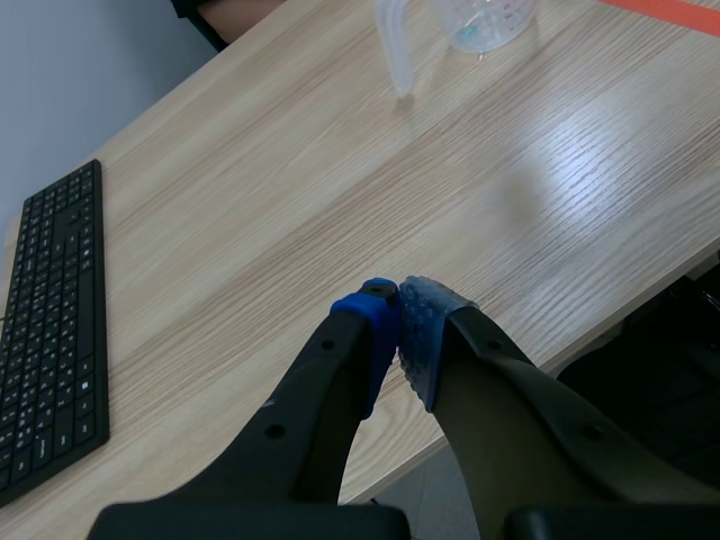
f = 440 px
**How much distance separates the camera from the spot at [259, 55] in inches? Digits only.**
21.7

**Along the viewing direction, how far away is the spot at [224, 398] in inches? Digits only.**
12.0

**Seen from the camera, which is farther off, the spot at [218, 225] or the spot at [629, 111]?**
spot at [218, 225]

